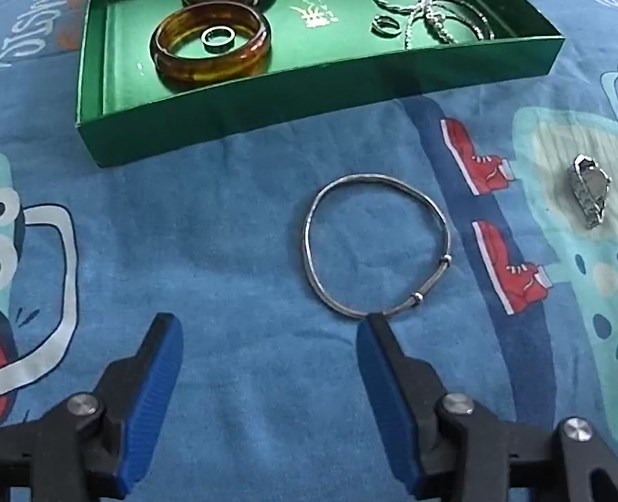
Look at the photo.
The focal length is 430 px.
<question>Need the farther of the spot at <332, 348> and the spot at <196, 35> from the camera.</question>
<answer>spot at <196, 35></answer>
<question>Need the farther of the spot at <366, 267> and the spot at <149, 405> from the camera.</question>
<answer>spot at <366, 267></answer>
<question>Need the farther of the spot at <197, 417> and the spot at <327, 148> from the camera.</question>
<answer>spot at <327, 148></answer>
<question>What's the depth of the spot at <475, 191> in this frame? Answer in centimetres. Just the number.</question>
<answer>20.7</answer>
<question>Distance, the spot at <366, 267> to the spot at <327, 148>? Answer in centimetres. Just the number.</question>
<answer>6.5</answer>
